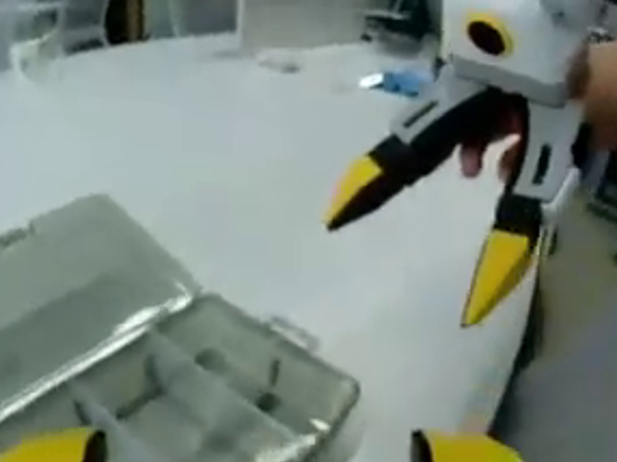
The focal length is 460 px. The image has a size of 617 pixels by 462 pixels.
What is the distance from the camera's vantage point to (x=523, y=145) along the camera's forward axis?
9.11 inches

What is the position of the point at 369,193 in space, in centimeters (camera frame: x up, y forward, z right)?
(2.2, 27.0, 3.7)

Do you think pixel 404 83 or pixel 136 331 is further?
pixel 404 83

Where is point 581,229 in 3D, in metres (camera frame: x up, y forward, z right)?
(0.014, 2.373, 1.626)

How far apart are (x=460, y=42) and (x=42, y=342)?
0.295 meters

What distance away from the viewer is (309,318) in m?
0.352

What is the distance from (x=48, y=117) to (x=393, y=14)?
1.692m

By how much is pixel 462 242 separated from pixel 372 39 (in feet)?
5.169

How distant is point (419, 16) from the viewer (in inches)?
78.14

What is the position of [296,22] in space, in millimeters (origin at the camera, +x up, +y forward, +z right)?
(640, 1313, -22)

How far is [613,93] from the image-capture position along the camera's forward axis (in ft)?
0.766

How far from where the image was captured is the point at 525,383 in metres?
0.311

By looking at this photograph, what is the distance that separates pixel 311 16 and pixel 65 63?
2.535ft

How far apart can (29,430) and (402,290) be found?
314mm

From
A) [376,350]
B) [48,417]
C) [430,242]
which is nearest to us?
[48,417]

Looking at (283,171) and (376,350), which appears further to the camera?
(283,171)

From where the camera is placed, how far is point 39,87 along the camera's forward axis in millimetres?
801

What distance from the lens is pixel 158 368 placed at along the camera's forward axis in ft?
0.826

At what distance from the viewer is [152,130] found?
637 mm

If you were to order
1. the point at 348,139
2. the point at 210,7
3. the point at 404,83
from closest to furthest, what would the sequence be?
1. the point at 348,139
2. the point at 404,83
3. the point at 210,7

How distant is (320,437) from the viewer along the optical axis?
0.208 meters

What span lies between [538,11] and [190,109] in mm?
648

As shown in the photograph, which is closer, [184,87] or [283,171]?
[283,171]
